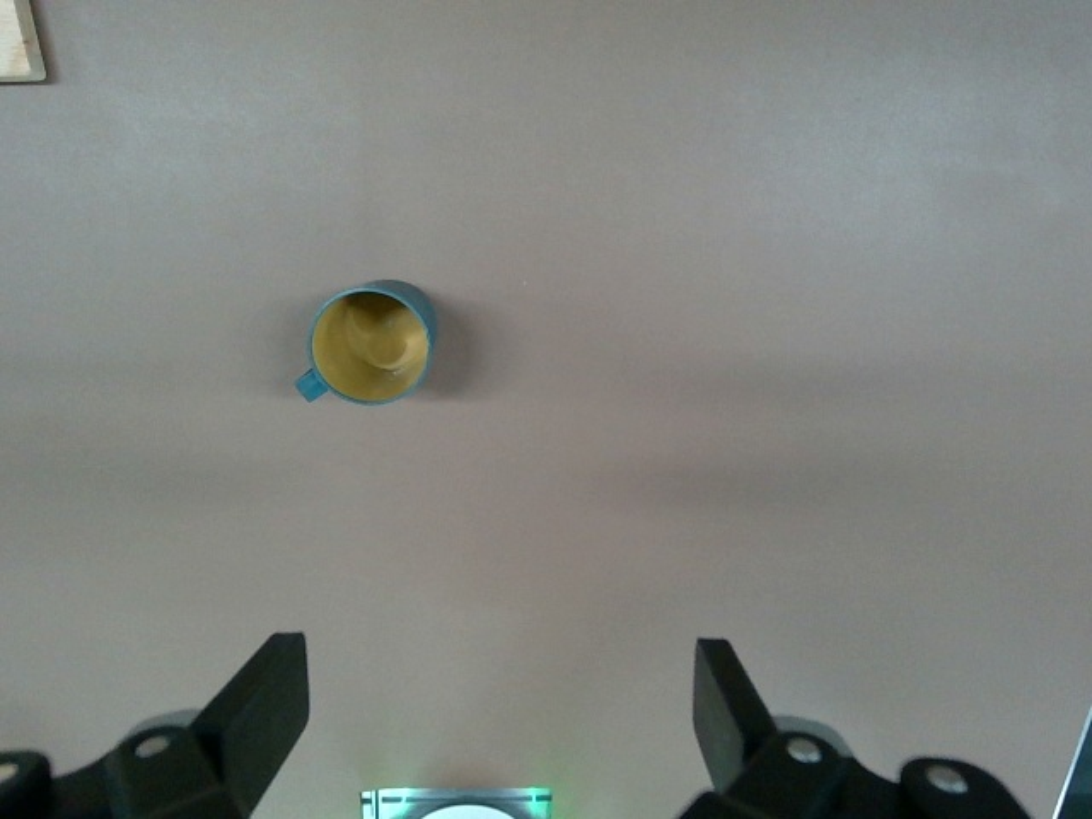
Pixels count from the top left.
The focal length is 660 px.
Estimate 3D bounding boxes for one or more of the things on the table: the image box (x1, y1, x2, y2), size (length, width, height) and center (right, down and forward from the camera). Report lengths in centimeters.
1. blue mug: [295, 280, 437, 404]; [9.2, 8.8, 8.7]; [-12.9, -5.3, 49.9] cm

